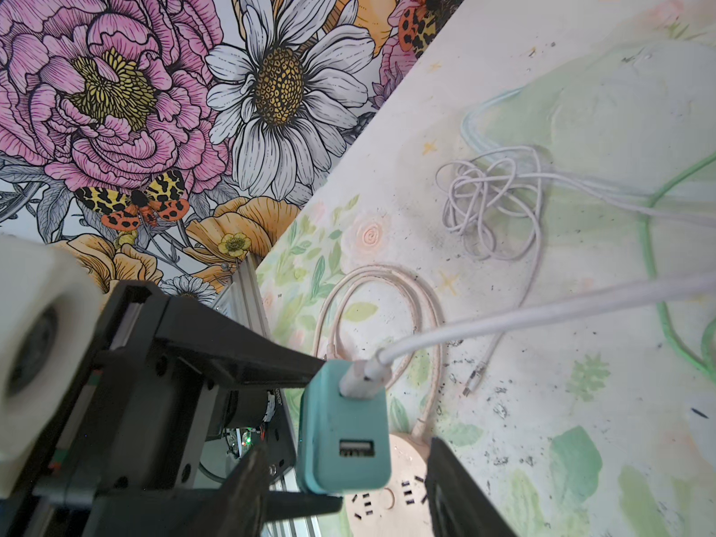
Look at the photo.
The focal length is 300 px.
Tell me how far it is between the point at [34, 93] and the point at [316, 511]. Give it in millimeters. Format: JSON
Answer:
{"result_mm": 562}
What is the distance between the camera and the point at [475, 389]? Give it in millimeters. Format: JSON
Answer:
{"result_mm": 276}
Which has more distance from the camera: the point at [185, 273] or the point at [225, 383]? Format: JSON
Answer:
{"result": "point at [185, 273]"}
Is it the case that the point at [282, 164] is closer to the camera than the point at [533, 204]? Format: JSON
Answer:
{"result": false}
